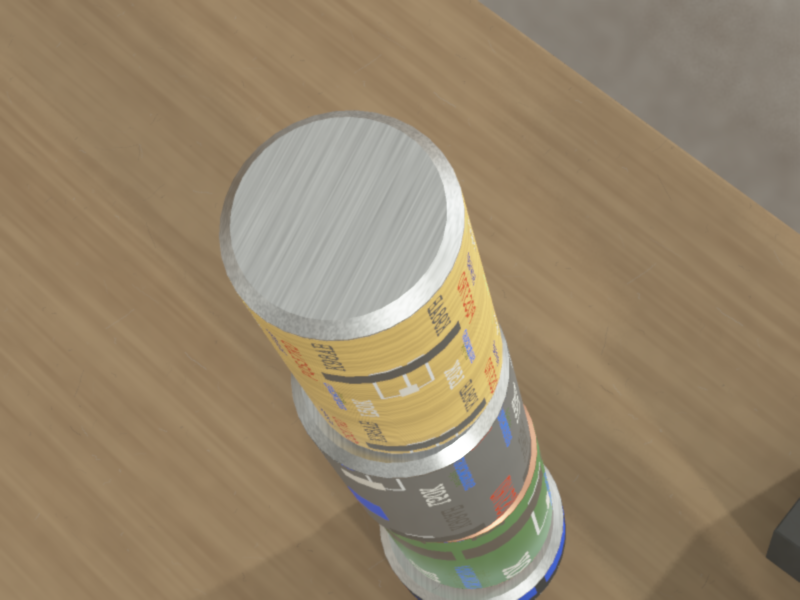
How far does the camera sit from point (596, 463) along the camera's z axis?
0.775 metres

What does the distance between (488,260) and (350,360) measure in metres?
0.395

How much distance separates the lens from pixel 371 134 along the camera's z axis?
430mm

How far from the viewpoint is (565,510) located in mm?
769

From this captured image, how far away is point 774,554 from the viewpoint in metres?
0.729

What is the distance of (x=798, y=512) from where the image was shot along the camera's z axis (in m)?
0.693

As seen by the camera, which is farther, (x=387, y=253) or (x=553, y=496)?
(x=553, y=496)

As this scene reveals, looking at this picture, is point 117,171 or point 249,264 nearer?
point 249,264

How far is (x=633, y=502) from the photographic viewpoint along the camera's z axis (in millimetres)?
765

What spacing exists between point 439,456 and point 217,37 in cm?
43.0

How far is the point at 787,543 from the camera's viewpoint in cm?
69.4

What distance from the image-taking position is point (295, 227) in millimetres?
423

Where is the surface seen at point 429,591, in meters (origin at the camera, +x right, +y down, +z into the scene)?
(0.013, 0.132, 0.730)

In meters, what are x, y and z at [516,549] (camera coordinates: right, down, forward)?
(0.049, 0.106, 0.682)

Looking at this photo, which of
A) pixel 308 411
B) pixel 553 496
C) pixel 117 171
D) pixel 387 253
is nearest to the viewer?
pixel 387 253

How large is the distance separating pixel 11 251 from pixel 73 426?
0.352 feet

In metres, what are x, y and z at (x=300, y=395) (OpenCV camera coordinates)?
(-0.033, 0.032, 0.538)

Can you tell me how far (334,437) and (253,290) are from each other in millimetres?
122

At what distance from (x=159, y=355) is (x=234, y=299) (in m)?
0.048

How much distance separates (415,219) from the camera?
1.375ft

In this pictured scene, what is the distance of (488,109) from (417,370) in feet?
1.373

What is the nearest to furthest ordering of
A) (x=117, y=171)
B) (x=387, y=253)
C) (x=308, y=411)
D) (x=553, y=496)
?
(x=387, y=253), (x=308, y=411), (x=553, y=496), (x=117, y=171)

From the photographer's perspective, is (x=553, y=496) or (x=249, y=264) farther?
(x=553, y=496)
